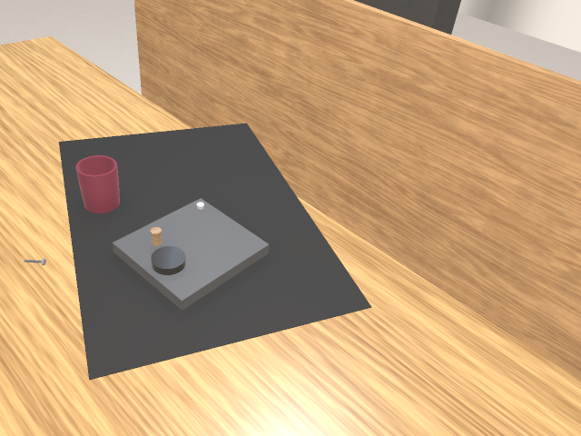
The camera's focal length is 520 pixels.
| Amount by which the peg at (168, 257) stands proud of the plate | 1.2 cm |
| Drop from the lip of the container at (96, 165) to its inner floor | 6.7 cm |
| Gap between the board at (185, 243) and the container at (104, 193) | 8.5 cm |
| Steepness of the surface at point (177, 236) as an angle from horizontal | 0 deg |
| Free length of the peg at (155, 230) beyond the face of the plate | 2.4 cm |
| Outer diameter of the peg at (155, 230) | 1.6 cm |
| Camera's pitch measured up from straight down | 52 deg |
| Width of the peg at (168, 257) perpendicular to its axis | 4.8 cm |
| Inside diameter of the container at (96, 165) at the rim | 5.4 cm |
